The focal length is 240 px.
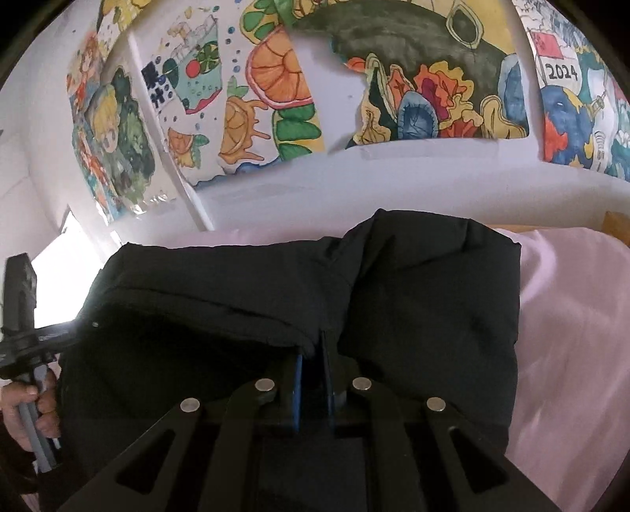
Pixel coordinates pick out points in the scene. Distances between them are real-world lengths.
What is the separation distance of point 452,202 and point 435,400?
0.890 ft

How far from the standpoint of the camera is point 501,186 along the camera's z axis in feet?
0.698

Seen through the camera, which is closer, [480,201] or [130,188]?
[480,201]

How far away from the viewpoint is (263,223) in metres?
0.390

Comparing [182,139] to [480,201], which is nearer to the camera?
[480,201]

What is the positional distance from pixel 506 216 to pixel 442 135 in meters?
0.135

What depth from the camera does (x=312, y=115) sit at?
24.3cm

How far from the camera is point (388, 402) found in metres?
0.064

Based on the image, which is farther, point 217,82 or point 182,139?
point 182,139

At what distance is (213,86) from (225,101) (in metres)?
0.034

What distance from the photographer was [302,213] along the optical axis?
350mm

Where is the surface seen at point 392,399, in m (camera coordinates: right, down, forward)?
(0.025, 0.039, 0.066)

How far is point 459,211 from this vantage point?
260 mm

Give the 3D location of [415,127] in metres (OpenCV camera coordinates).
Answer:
(0.117, -0.164, 0.217)

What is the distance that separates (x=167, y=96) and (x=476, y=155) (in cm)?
44.9

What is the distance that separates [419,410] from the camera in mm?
63

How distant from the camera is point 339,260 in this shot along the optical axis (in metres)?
0.162

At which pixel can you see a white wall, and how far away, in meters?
(354,181), 0.290 meters
